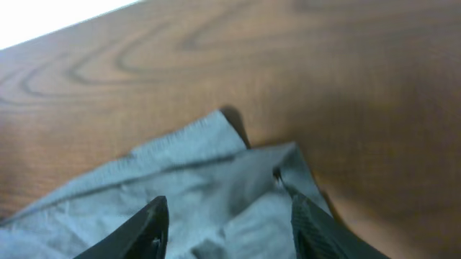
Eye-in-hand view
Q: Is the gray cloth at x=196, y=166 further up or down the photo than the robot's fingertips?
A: up
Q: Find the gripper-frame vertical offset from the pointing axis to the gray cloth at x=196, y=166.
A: 5.4 centimeters down
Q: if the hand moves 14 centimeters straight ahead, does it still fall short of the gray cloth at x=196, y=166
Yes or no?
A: no
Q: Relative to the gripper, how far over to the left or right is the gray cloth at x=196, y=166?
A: 3.1 centimeters left
